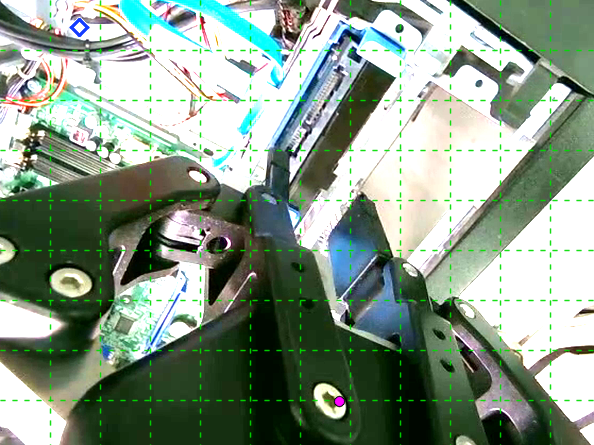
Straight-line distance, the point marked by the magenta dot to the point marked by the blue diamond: 285 mm.
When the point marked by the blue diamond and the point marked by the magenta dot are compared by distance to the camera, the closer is the point marked by the magenta dot.
